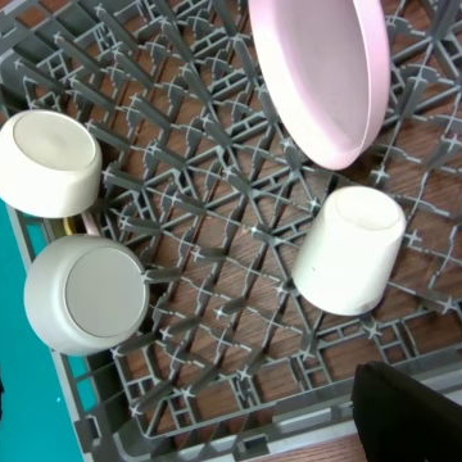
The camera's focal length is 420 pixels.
<question>Tell me the sideways distance I'd have to cover to line up with the plate at (320, 69). Use cm.</question>
<answer>right: 11.4 cm</answer>
<question>The plate at (320, 69) — how far ahead of the fingertips along the approach axis (cm)?</question>
<answer>28.6 cm</answer>
